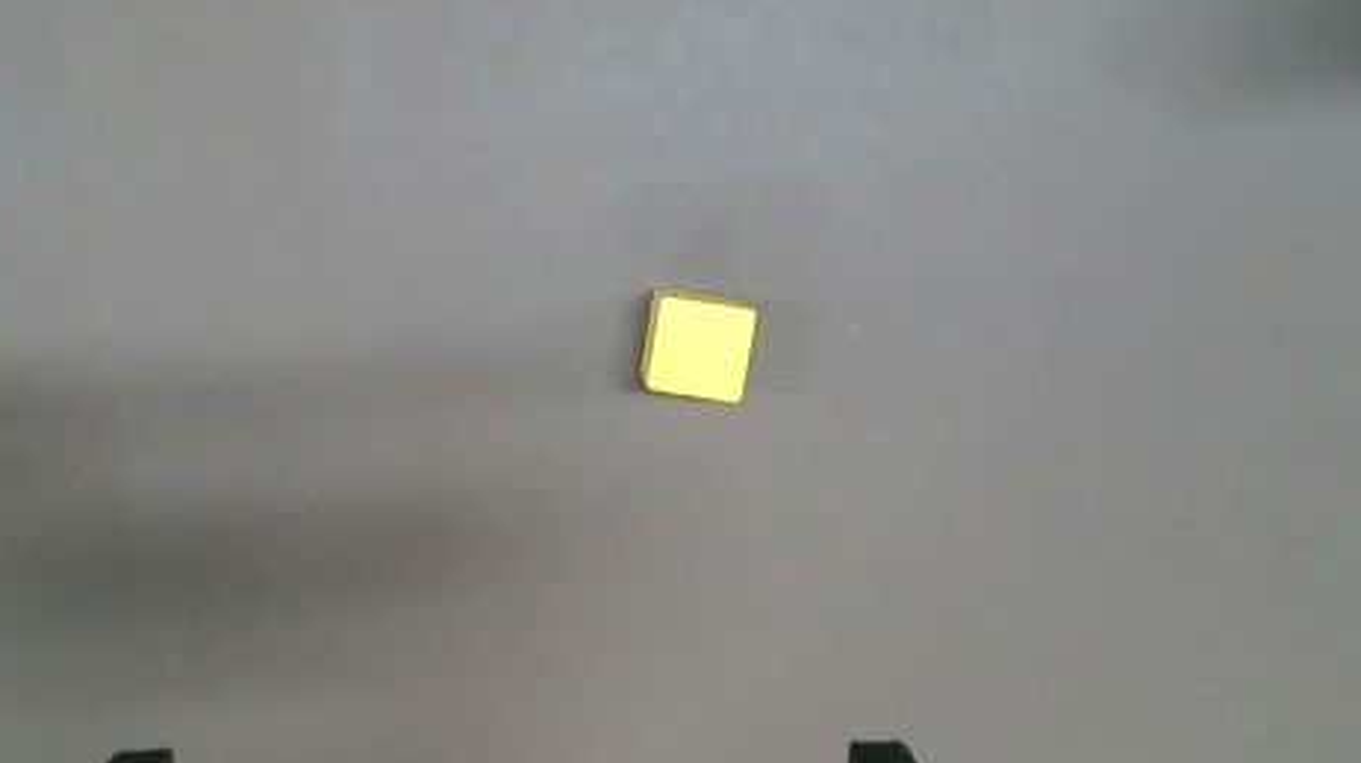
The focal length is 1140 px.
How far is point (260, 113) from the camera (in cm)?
61.2
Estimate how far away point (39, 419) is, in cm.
63.6
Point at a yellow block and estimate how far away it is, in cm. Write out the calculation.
Location: (696, 343)
Edge pixels: (644, 338), (752, 355)
Size in the image = sqrt((752 - 644)**2 + (355 - 338)**2) = 109 px
Physical size ~ 5.6 cm
Distance from the camera = focal length * physical size / size in the image = 1140 * 5.6 / 109 = 58.6 cm
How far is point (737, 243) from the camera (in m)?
0.628
